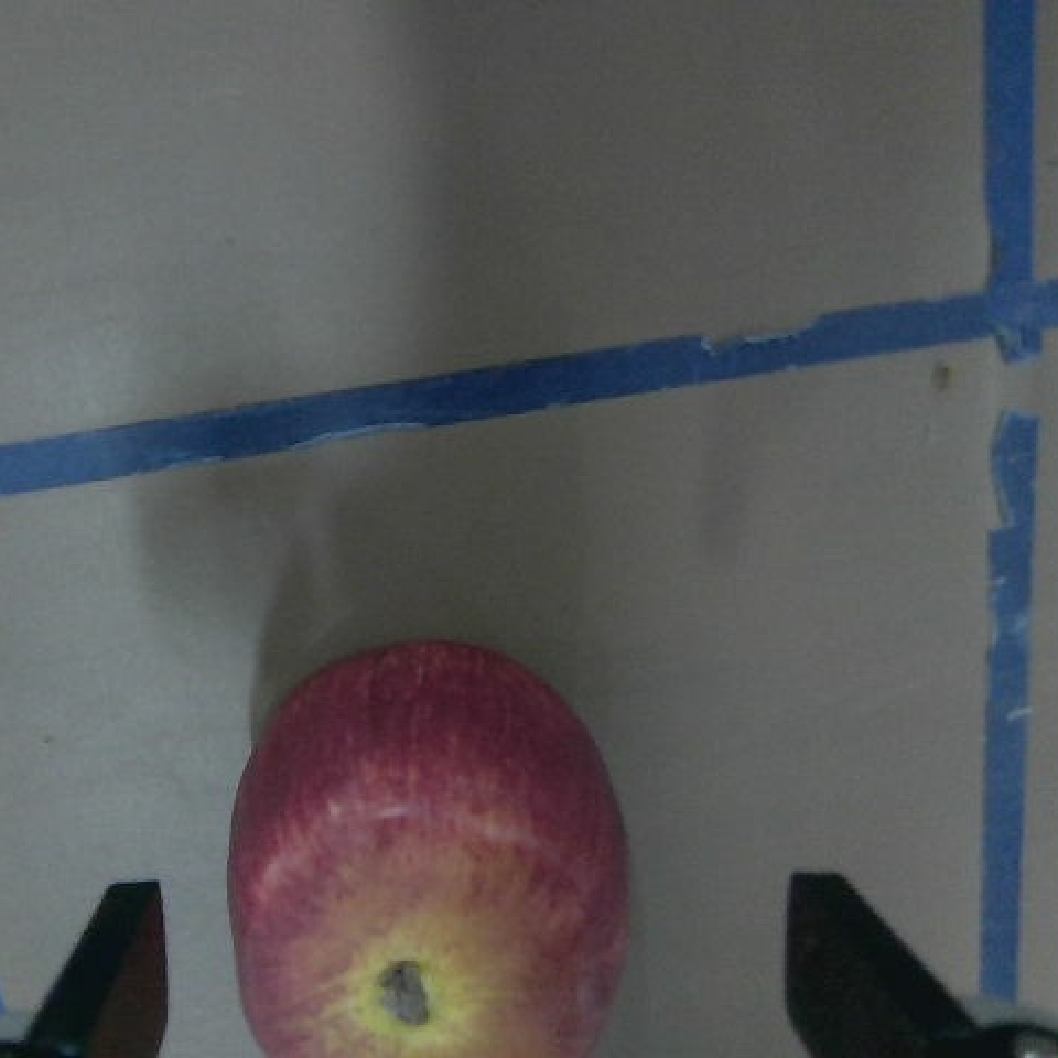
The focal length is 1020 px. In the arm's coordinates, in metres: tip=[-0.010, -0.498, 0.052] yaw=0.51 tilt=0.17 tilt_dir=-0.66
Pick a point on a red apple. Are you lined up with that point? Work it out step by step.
Red apple: at (430, 860)
Spot straight below the gripper: (468, 899)
Gap right in the picture ~ -0.006 m
Gap up in the picture ~ 0.007 m
Picture right, in the arm's axes = (cos(yaw), sin(yaw)) = (cos(0.51), sin(0.51)) = (0.873, 0.488)
Picture up, in the arm's axes = (-sin(yaw), cos(yaw)) = (-0.488, 0.873)
Move = gap right * picture right + gap up * picture up = -0.006 * (0.873, 0.488) + 0.007 * (-0.488, 0.873) = (-0.009, 0.003) m
New position = tip + move = (-0.010, -0.498) + (-0.009, 0.003) = (-0.019, -0.495) m
Length of the move = sqrt((-0.009)**2 + 0.003**2) = 0.009 m
Lined up (within 0.02 m)? 0.009 < 0.02, so yes
